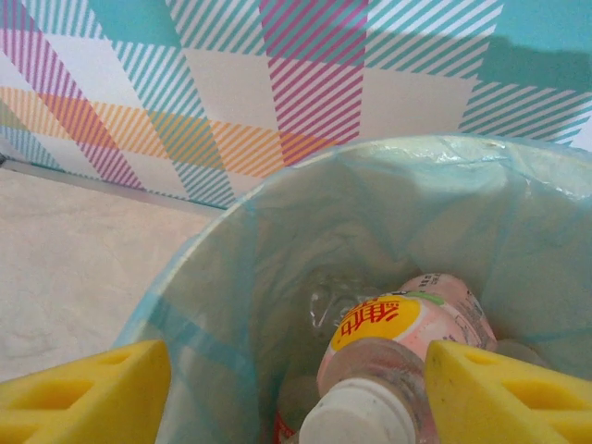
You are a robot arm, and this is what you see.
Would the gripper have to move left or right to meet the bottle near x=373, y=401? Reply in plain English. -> Right, I think.
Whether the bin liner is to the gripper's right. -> Yes
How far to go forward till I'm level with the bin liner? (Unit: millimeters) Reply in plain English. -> About 121 mm, forward only.
